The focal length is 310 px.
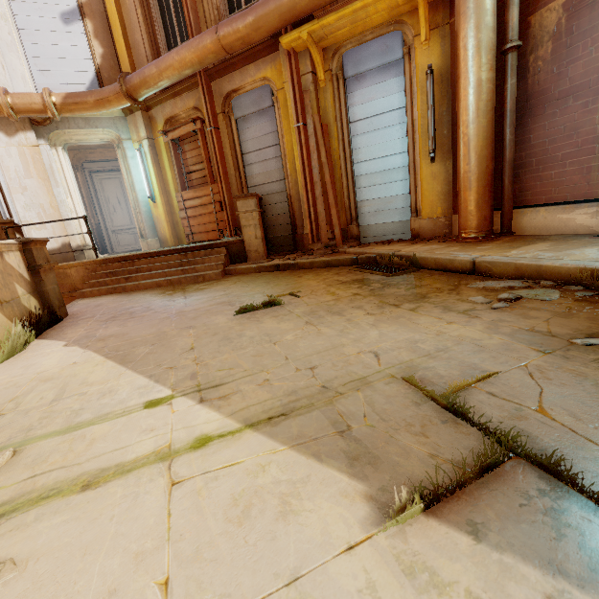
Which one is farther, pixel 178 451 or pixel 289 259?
pixel 289 259

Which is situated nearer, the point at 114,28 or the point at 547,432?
the point at 547,432

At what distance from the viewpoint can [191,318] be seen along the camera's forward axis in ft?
11.7

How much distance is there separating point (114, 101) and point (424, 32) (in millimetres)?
7445

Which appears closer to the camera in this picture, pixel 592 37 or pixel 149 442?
pixel 149 442

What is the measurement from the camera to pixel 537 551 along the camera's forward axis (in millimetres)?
792

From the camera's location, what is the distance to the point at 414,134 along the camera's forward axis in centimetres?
608

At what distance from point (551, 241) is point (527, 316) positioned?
2667 millimetres

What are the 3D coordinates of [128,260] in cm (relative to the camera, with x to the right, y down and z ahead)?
(-402, -93, 728)

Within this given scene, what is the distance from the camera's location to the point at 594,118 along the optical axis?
12.6 ft

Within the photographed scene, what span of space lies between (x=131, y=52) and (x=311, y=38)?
6011 mm

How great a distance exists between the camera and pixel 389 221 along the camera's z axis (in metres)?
6.90

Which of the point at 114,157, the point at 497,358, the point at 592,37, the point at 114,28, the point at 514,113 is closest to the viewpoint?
the point at 497,358

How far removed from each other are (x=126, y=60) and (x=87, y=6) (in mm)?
1553

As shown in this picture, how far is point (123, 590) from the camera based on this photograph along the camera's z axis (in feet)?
2.79

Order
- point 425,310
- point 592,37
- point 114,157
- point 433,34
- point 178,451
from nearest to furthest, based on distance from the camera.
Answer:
point 178,451 < point 425,310 < point 592,37 < point 433,34 < point 114,157

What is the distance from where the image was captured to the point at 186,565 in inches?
35.0

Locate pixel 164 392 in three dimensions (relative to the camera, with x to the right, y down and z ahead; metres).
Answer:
(-0.84, 0.58, 1.92)

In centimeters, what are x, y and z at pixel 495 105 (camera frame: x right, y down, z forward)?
(296, -293, 462)

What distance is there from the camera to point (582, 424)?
1183mm

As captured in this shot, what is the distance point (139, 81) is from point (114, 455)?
894 centimetres

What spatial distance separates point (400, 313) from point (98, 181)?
1277 centimetres

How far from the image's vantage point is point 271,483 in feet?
3.70
